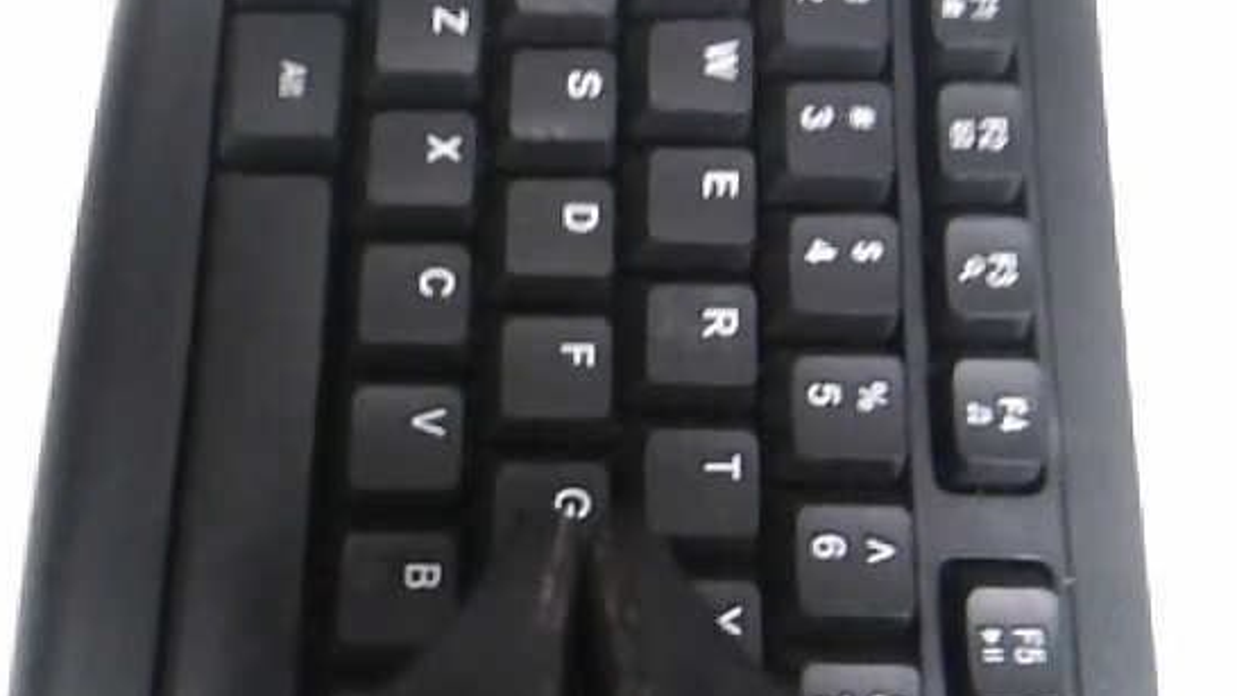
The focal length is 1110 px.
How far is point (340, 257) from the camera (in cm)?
15.1
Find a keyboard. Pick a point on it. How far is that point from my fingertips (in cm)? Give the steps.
Where the fingertips would meet: at (581, 650), depth: about 12.0 cm
Keyboard: at (585, 177), depth: about 15.2 cm
Forward = object depth - fingertip depth = 15.2 - 12.0 = 3.2 cm
Right of the fingertips: about 0.1 cm
Down from the fingertips: about -5.5 cm
Distance = sqrt(forward^2 + right^2 + down^2) = sqrt(3.2^2 + 0.1^2 + (-5.5)^2) = 6.4 cm
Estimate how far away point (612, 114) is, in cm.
15.4
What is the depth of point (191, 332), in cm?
15.0
